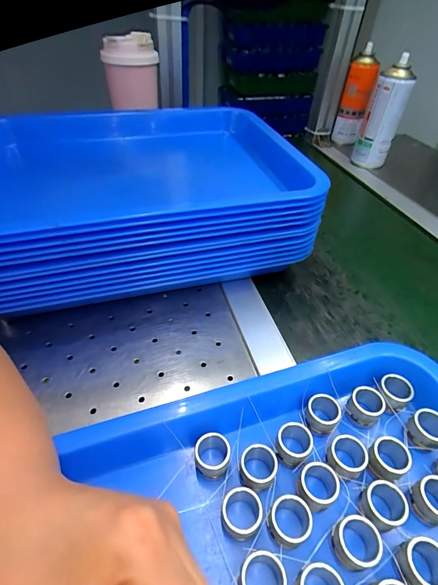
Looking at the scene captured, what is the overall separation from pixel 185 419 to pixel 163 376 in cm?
6.6

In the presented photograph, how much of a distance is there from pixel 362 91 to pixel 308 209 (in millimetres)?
532

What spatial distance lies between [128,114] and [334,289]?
373 mm

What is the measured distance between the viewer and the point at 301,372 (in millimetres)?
260

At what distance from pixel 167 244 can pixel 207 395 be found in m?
0.140

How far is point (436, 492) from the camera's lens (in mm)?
228

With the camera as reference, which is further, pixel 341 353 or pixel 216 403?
pixel 341 353

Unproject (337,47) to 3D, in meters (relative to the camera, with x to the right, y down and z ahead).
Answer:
(0.214, -0.441, 0.597)

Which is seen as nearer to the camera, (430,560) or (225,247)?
(430,560)

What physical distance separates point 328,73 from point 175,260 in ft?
1.845

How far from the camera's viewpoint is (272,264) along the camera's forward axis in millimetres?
358

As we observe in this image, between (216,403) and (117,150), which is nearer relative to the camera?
(216,403)

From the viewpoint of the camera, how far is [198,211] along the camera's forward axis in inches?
11.39

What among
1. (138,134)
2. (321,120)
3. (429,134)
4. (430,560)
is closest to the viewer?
(430,560)

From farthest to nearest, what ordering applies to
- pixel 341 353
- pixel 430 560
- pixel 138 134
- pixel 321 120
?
pixel 321 120 → pixel 138 134 → pixel 341 353 → pixel 430 560

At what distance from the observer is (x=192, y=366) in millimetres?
304

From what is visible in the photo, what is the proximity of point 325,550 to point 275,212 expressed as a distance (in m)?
0.259

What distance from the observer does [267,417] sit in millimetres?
264

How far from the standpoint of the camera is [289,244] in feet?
1.131

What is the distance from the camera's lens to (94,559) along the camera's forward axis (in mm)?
110

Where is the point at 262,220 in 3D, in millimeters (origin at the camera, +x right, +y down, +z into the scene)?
(41, -69, 315)

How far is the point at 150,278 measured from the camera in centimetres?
32.5

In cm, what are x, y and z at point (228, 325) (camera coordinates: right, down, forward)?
(1.0, 3.3, 33.9)
